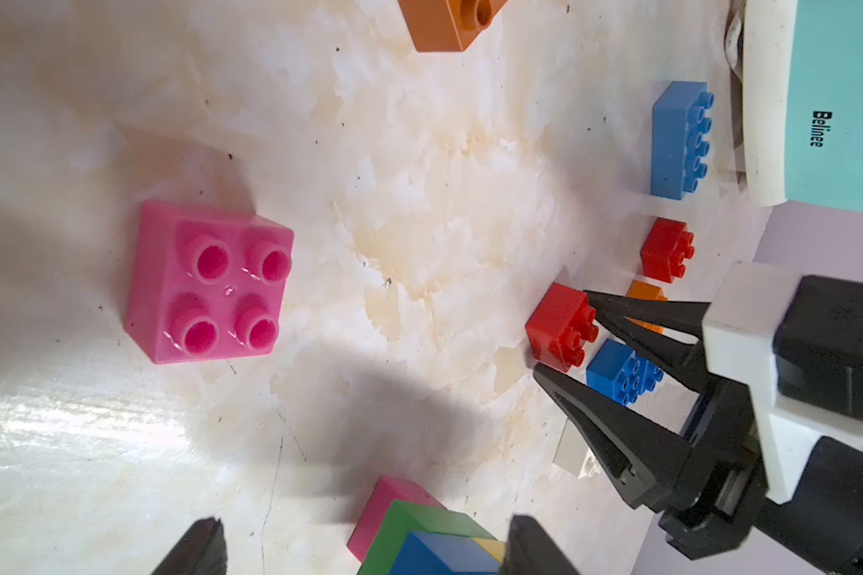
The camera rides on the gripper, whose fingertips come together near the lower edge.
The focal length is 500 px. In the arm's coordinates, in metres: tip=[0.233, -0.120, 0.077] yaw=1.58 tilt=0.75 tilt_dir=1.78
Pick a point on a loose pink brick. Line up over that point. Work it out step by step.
Loose pink brick: at (210, 282)
Going straight down, the gripper lands at: (202, 399)
Gap right in the picture: about -0.006 m
Gap up in the picture: about 0.042 m
Picture right, in the arm's axes = (cos(yaw), sin(yaw)) = (cos(1.58), sin(1.58)) = (-0.009, 1.000)
Picture up, in the arm's axes = (-sin(yaw), cos(yaw)) = (-1.000, -0.009)
Move = gap right * picture right + gap up * picture up = -0.006 * (-0.009, 1.000) + 0.042 * (-1.000, -0.009) = (-0.042, -0.006) m
Goal = tip + move = (0.233, -0.120) + (-0.042, -0.006) = (0.191, -0.126) m
Distance to move = sqrt((-0.042)^2 + (-0.006)^2) = 0.042 m
Lined up before the move (within 0.02 m)? 0.042 >= 0.02, so no
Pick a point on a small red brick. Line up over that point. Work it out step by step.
Small red brick: at (558, 321)
Going straight down, the gripper lands at: (202, 399)
Gap right in the picture: about 0.190 m
Gap up in the picture: about -0.033 m (measured parallel to the ground, though from here the point appears above the landing spot)
Picture right, in the arm's axes = (cos(yaw), sin(yaw)) = (cos(1.58), sin(1.58)) = (-0.009, 1.000)
Picture up, in the arm's axes = (-sin(yaw), cos(yaw)) = (-1.000, -0.009)
Move = gap right * picture right + gap up * picture up = 0.190 * (-0.009, 1.000) + (-0.033) * (-1.000, -0.009) = (0.031, 0.190) m
Goal = tip + move = (0.233, -0.120) + (0.031, 0.190) = (0.264, 0.070) m
Distance to move = sqrt(0.031^2 + 0.190^2) = 0.193 m
Lined up before the move (within 0.02 m)? 0.193 >= 0.02, so no
